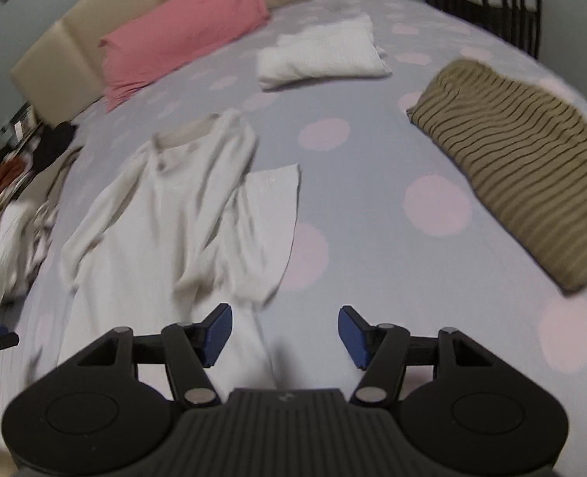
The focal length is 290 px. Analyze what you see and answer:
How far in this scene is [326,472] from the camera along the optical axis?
0.04m

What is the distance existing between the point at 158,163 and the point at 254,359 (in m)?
0.38

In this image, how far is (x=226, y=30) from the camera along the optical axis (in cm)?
79.2

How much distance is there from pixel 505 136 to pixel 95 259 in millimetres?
556

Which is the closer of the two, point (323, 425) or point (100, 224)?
point (323, 425)

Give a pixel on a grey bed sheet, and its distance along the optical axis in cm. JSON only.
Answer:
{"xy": [369, 222], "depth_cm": 26.3}

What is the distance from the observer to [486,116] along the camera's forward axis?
0.27 metres

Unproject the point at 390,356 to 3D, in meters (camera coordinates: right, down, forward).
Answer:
(0.027, 0.033, 0.074)

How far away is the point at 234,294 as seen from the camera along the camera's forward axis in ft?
0.85

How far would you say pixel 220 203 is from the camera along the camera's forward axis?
1.083 feet

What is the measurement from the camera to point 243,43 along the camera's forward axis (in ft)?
2.42

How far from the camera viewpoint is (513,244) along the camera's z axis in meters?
0.20

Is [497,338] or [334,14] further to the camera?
[334,14]

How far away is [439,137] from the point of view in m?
0.28

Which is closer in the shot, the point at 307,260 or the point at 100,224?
the point at 307,260

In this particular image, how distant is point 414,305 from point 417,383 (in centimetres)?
6.5

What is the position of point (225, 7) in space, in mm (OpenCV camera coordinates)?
(-233, -798, 757)

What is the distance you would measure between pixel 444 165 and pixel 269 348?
248 mm
